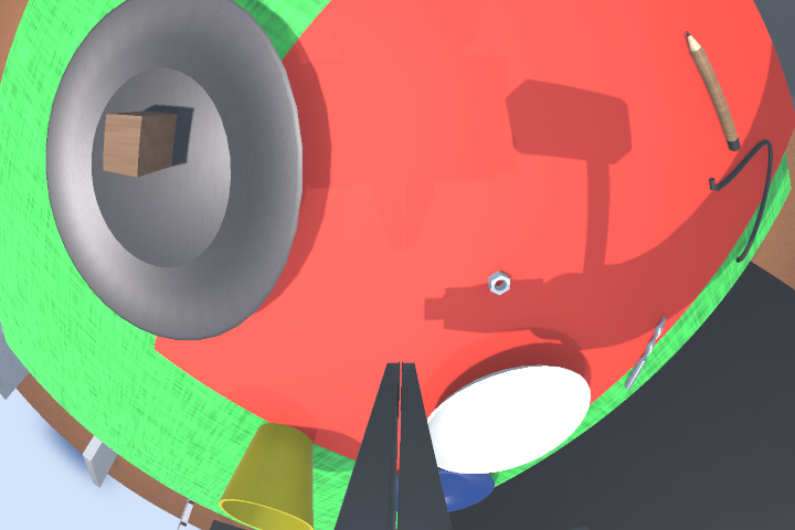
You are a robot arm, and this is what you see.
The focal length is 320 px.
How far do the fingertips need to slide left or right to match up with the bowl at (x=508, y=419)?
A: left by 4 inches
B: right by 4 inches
B: right by 4 inches

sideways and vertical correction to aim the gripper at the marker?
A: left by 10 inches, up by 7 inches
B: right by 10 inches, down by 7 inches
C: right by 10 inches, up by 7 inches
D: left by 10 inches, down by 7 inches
C: right by 10 inches, up by 7 inches

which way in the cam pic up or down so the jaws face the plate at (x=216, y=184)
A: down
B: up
B: up

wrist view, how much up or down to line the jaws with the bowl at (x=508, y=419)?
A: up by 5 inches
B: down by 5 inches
B: down by 5 inches

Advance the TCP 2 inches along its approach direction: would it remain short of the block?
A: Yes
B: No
B: No

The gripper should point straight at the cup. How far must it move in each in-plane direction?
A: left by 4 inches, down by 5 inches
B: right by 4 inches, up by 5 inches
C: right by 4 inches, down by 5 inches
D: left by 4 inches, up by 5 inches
A: left by 4 inches, down by 5 inches

